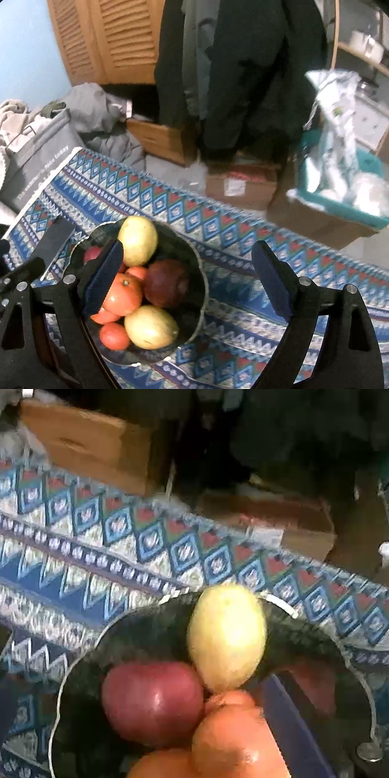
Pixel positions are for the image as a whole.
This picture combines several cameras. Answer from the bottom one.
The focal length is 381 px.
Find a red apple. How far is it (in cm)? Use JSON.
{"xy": [153, 702], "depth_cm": 23.6}
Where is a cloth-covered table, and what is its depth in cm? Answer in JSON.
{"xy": [42, 550], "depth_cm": 37.2}
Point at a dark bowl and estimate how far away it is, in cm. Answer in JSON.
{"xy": [62, 712], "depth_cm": 25.2}
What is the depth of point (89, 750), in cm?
26.9
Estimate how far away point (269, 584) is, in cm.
35.5
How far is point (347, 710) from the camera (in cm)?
25.9
